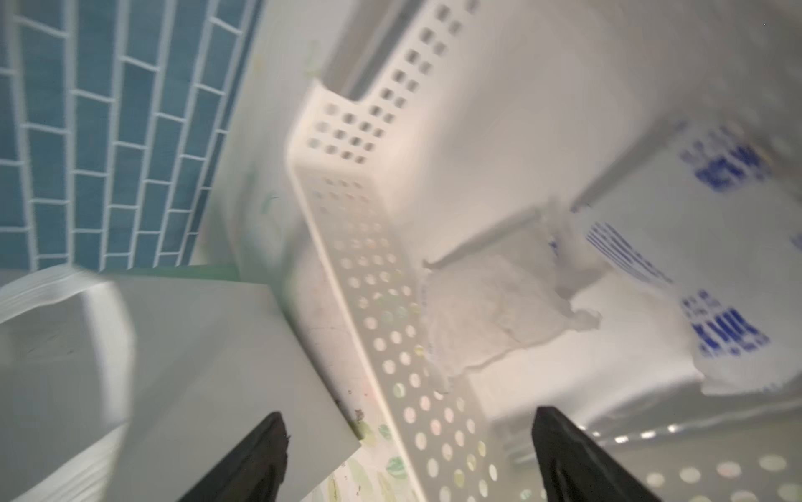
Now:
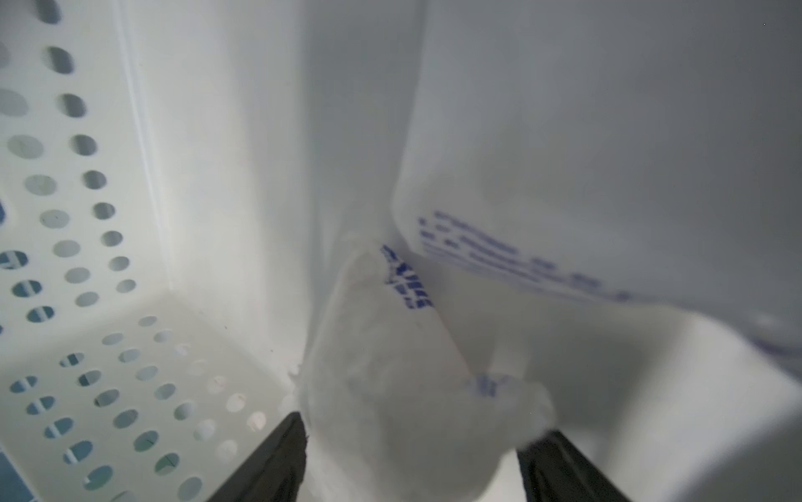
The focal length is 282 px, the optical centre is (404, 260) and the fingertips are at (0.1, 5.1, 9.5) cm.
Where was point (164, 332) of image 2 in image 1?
[365, 197]
